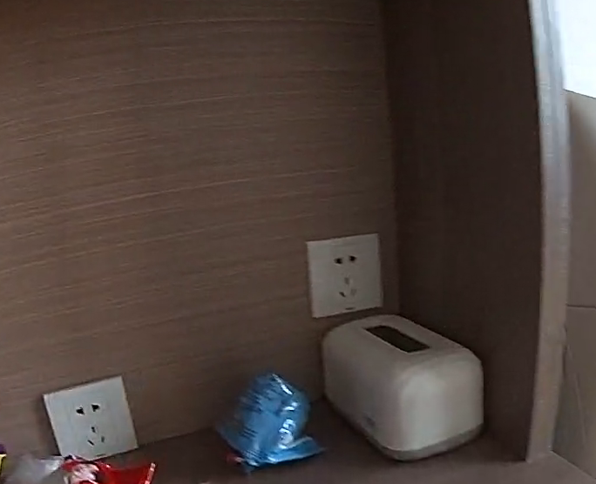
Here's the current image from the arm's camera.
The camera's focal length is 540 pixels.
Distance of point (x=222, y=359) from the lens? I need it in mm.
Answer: ~560mm
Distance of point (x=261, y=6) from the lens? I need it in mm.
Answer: ~532mm
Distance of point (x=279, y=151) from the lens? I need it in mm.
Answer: ~558mm
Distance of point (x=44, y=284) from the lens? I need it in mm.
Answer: ~485mm
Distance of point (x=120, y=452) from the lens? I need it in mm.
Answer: ~519mm
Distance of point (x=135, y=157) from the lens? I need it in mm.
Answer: ~506mm
